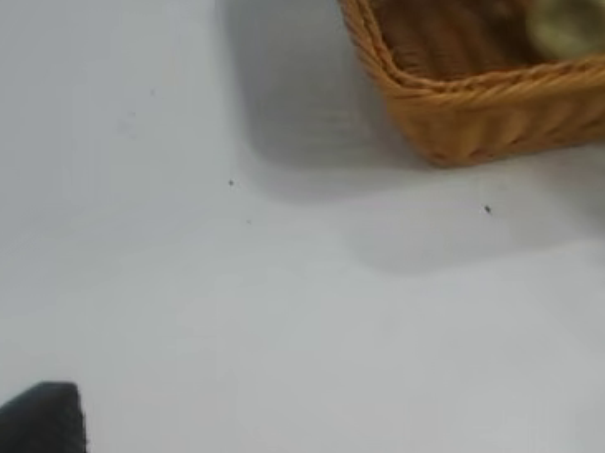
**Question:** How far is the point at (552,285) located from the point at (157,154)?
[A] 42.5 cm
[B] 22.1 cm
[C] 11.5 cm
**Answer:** B

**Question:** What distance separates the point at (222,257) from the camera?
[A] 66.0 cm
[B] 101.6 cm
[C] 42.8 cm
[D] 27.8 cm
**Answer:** C

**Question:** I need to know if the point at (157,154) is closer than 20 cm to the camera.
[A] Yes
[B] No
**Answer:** B

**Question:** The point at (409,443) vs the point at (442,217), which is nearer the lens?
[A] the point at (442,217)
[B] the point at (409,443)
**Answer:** B

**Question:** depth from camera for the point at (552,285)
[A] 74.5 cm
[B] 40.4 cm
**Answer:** B

